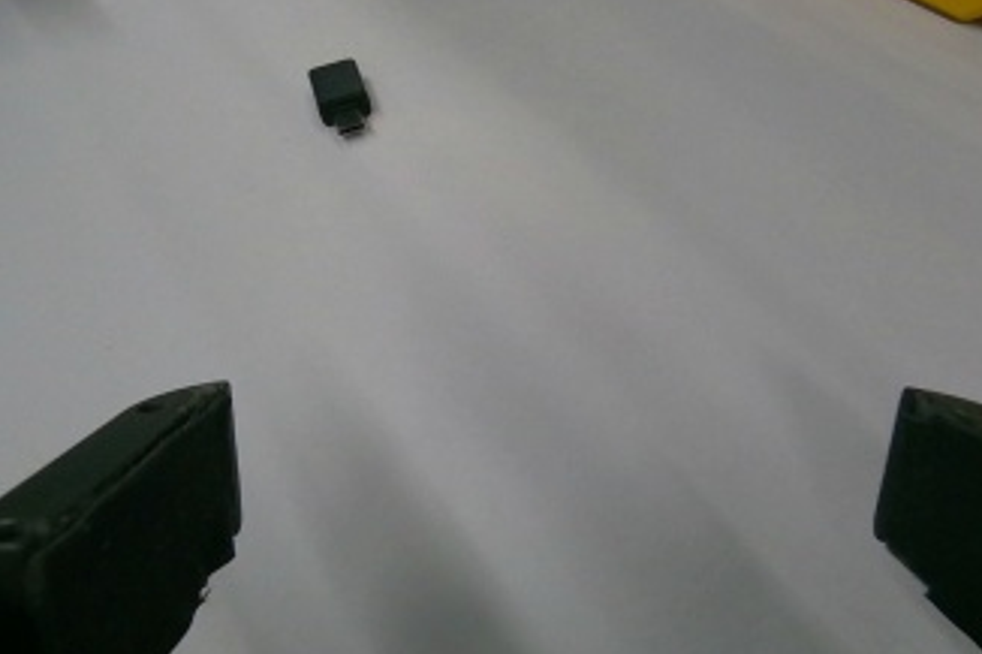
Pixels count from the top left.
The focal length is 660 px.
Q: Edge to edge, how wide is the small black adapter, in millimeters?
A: 14 mm
